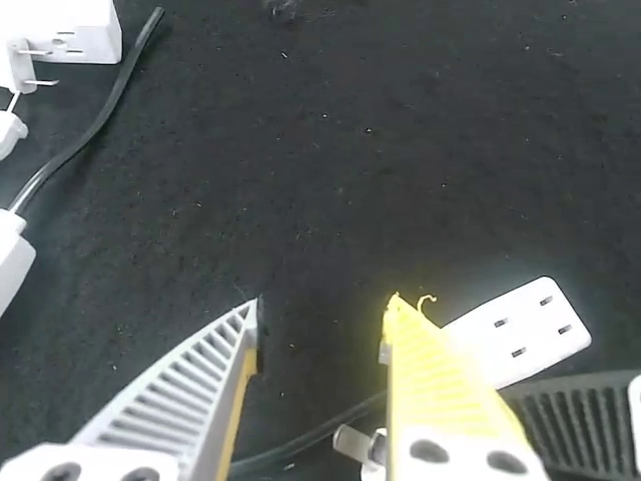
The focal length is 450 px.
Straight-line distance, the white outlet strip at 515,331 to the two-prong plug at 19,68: 23.2 cm.
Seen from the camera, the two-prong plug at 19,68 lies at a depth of 20.0 cm.
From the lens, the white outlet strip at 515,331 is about 16.8 cm away.
